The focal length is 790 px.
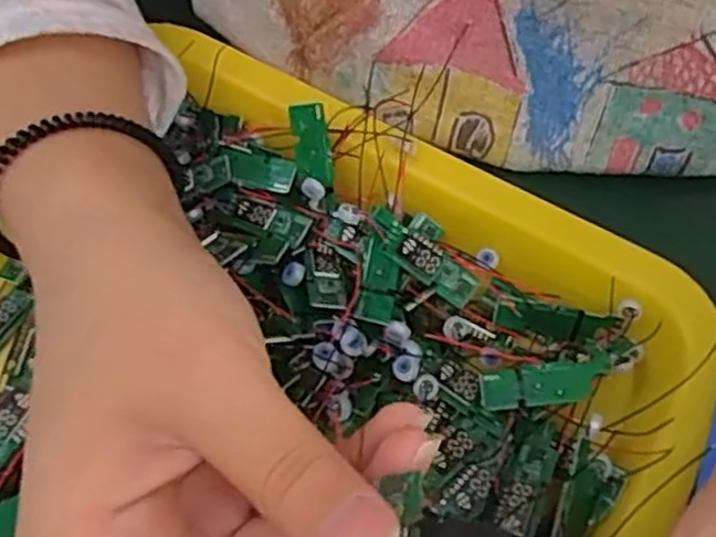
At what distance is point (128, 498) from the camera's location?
0.159 m

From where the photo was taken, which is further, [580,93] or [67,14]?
[580,93]

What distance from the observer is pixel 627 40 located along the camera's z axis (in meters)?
0.248

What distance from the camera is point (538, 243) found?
0.266 metres

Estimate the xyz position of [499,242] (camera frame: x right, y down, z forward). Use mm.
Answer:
(50, -9, 274)

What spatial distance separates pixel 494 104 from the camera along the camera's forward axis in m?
0.287

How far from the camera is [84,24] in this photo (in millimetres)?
238

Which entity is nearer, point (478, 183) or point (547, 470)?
point (547, 470)

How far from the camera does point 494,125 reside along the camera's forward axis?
0.957 ft

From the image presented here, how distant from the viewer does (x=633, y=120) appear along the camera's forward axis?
0.272 m

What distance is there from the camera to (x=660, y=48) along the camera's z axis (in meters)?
0.245

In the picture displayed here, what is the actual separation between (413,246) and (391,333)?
0.030 meters

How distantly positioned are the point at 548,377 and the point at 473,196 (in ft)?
0.222

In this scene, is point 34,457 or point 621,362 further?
point 621,362

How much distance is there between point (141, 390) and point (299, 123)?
0.459 feet

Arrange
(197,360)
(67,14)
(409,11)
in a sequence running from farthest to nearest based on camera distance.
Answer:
(409,11) > (67,14) > (197,360)

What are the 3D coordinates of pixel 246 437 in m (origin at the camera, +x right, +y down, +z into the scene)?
(-0.021, 0.032, 0.157)

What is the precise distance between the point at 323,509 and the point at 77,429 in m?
0.051

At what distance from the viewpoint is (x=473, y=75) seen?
0.281 m

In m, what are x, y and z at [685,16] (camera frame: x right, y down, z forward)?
(0.102, -0.078, 0.232)

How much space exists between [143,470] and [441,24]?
0.579 feet

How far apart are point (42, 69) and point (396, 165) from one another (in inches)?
4.47

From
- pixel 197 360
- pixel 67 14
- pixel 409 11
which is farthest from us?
pixel 409 11
